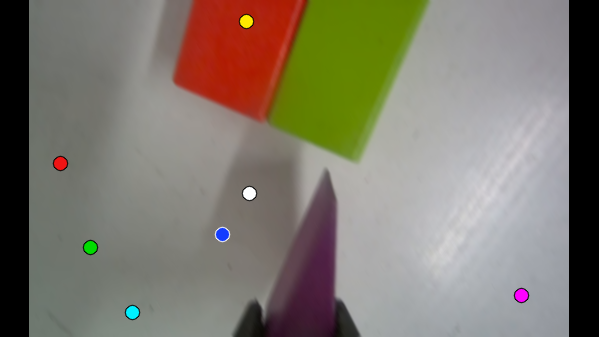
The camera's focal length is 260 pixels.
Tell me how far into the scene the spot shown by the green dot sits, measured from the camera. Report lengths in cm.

12.6cm.

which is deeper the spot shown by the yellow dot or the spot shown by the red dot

The spot shown by the red dot.

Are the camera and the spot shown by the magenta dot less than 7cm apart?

Nope.

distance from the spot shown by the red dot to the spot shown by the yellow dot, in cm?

10.8cm.

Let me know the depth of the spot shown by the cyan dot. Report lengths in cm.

13.3cm.

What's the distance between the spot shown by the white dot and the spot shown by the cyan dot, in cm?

8.7cm.

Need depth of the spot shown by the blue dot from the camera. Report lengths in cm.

11.9cm.

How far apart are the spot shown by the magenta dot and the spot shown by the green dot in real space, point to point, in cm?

19.5cm.

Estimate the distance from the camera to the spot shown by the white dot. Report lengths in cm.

11.3cm.

